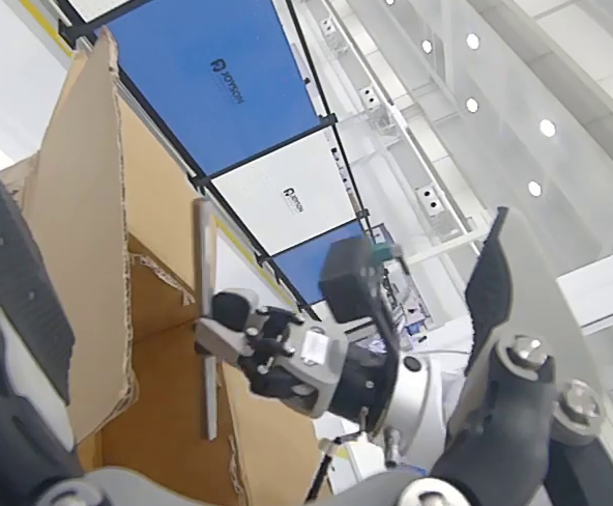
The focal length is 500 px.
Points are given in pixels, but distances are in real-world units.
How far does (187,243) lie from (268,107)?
274.4cm

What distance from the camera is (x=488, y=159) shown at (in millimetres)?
10104

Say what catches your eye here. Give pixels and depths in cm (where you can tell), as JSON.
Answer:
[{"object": "rod", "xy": [205, 257]}, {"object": "box", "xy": [158, 180], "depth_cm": 50.1}]

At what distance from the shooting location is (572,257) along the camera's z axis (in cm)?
905.6

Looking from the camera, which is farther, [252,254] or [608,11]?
[608,11]

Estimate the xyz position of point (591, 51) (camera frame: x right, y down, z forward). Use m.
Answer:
(4.525, -3.186, 7.833)

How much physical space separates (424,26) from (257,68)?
8.945 m

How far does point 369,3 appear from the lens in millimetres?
10837

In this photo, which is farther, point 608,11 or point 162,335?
point 608,11

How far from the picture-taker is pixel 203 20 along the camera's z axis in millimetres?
2457

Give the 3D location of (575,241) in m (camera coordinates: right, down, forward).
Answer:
(4.690, -0.230, 9.121)

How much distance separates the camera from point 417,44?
1067.4cm

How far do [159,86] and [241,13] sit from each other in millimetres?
636

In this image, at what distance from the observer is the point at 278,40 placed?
2718 mm

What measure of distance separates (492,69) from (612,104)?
8.040 feet

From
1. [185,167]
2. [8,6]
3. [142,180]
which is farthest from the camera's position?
[185,167]

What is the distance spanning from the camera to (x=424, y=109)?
10.372 m

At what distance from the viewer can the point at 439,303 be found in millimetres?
9156
